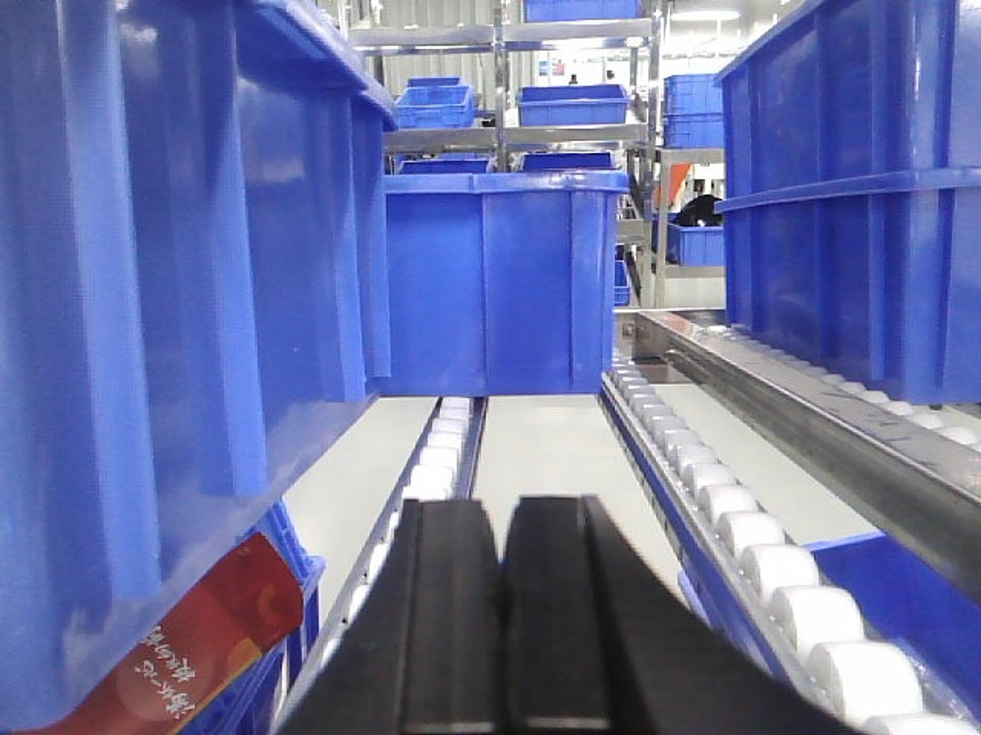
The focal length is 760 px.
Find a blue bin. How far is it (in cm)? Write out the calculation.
Position in the image: (498, 256)
Edges: (505, 173), (505, 392)
Size in the image = 392 - 173 = 219 px
True size ≈ 16.9 cm
Distance = focal length · true size / size in the image = 760 · 16.9 / 219 = 58.6 cm
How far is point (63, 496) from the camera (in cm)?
17.3
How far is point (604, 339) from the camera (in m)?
0.603
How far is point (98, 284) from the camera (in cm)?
16.7
